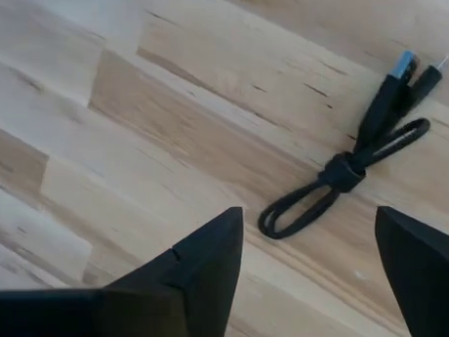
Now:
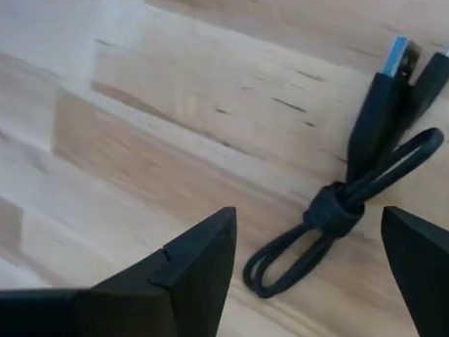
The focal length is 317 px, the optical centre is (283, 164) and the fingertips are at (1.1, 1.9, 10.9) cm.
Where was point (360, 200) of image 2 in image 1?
[362, 166]
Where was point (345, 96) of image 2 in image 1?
[360, 88]
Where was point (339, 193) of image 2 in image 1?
[349, 159]
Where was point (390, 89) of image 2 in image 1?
[396, 89]
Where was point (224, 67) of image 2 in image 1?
[263, 53]
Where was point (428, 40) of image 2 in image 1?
[423, 54]
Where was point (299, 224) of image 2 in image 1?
[310, 183]
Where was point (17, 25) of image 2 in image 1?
out of view
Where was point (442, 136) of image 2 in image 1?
[428, 126]
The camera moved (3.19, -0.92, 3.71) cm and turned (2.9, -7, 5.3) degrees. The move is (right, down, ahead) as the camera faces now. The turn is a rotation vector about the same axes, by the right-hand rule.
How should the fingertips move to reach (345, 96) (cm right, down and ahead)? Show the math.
In image 1: (360, 88)
Lens distortion: small
Without the rotation = (360, 88) rotated by (-2.9, 7, -5.3) degrees = (394, 94)
Parallax in x = 394 − 345 = 49 px
Pixels from centre = 394 − 283 = 111 px
Depth = (focal length × move right − pixels from centre × move ahead) / parallax = (317 × 3.19 − 111 × 3.71) / 49 = (1011.23 − 411.81) / 49 = 599.42 / 49 = 12.2 cm
Right of the camera = (x − centre x) × depth / focal length = (345 − 283) × 12.2 / 317 = 2.4 cm
Down from the camera = (y − centre y) × depth / focal length = (96 − 164) × 12.2 / 317 = -2.6 cm
Offset = (right, down, depth) − fingertips = (2.4, -2.6, 12.2) − (1.1, 1.9, 10.9) = (1.3, -4.5, 1.3) cm
Is that point where the fingertips would close? no
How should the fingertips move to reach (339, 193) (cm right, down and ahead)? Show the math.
In image 1: (349, 159)
Lens distortion: small
Without the rotation = (349, 159) rotated by (-2.9, 7, -5.3) degrees = (391, 167)
Parallax in x = 391 − 339 = 52 px
Pixels from centre = 391 − 283 = 108 px
Depth = (focal length × move right − pixels from centre × move ahead) / parallax = (317 × 3.19 − 108 × 3.71) / 52 = (1011.23 − 400.68) / 52 = 610.55 / 52 = 11.7 cm
Right of the camera = (x − centre x) × depth / focal length = (339 − 283) × 11.7 / 317 = 2.1 cm
Down from the camera = (y − centre y) × depth / focal length = (193 − 164) × 11.7 / 317 = 1.1 cm
Offset = (right, down, depth) − fingertips = (2.1, 1.1, 11.7) − (1.1, 1.9, 10.9) = (1.0, -0.8, 0.8) cm
Is that point where the fingertips would close? maybe
